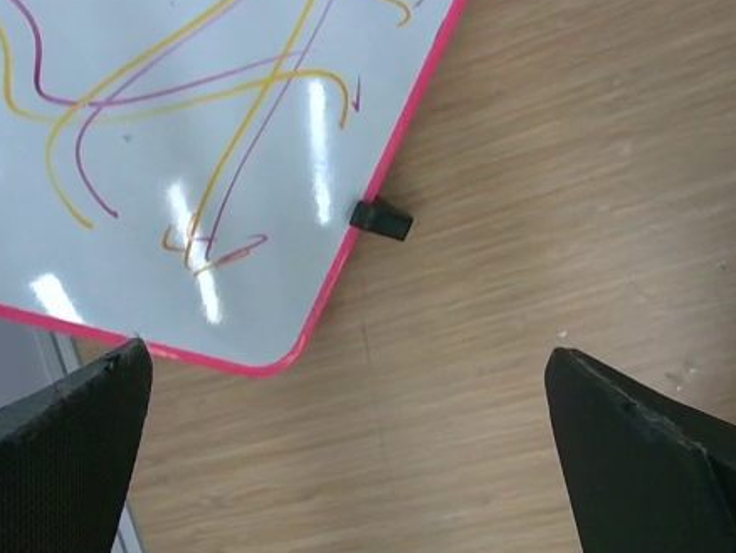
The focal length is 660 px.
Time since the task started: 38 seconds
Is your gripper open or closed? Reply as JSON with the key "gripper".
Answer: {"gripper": "open"}
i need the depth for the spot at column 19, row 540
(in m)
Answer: 0.088
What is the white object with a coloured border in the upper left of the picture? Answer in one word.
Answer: Whiteboard
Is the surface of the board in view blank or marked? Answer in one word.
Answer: Marked
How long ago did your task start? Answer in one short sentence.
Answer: The task started 38 seconds ago.
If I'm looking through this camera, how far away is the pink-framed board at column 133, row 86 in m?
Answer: 0.264
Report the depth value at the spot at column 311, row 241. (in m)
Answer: 0.322
